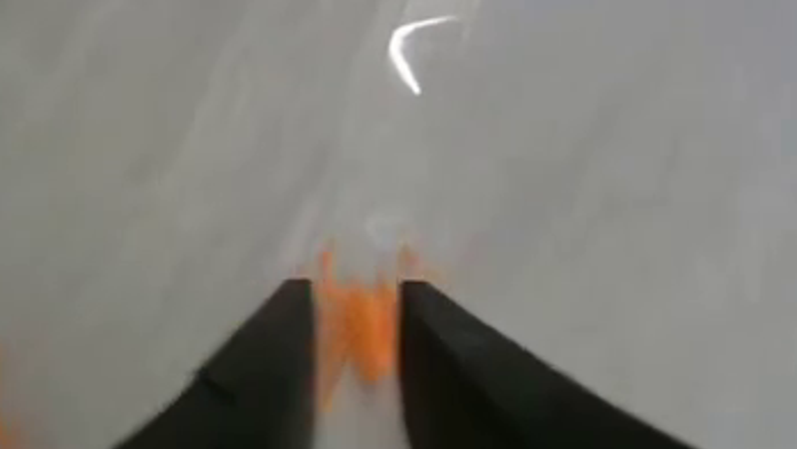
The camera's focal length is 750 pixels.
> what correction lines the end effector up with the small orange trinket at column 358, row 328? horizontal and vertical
left: 0.000m, down: 0.014m
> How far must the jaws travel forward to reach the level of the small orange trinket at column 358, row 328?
0.023m
